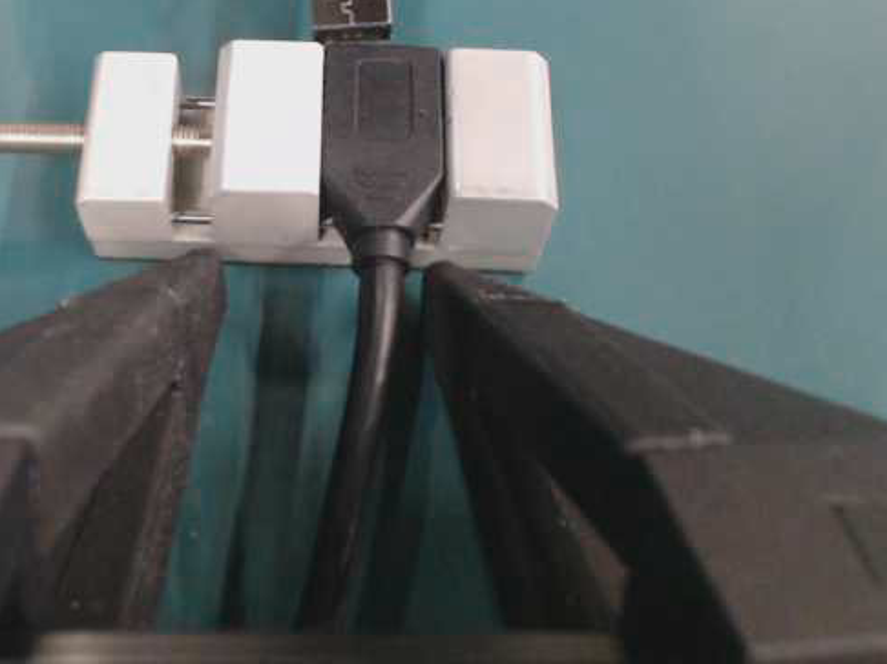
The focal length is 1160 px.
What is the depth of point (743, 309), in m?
0.165
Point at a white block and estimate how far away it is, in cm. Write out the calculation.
Location: (491, 154)
Edges: (497, 267), (504, 50)
Span in pixels = sqrt((504 - 497)^2 + (267 - 50)^2) = 217 px
True span: about 2.9 cm
Distance = focal length * true span / span in pixels = 1160 * 2.9 / 217 = 15.5 cm
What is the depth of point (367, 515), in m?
0.150
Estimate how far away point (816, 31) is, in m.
0.188
